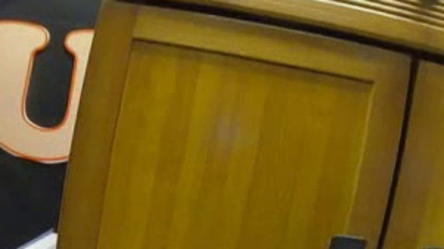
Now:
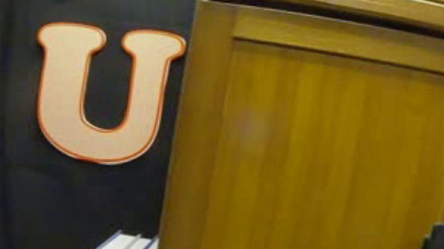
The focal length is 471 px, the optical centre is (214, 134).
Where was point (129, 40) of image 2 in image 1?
[71, 39]
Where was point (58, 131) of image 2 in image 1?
[0, 129]
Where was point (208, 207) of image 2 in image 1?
[104, 208]
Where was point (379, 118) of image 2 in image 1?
[280, 122]
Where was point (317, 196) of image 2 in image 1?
[213, 200]
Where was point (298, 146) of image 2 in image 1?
[194, 149]
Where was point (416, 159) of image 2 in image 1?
[319, 165]
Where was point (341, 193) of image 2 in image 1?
[238, 198]
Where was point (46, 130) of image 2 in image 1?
out of view
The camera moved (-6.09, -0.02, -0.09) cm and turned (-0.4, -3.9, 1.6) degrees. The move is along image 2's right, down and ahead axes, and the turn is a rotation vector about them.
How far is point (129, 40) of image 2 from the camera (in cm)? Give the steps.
Same point in image 1: (71, 39)
Lens distortion: too large to triangulate
Depth ≈ 97.6 cm
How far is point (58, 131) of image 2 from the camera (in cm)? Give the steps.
Same point in image 1: (0, 129)
Lens distortion: too large to triangulate
Depth ≈ 100.1 cm
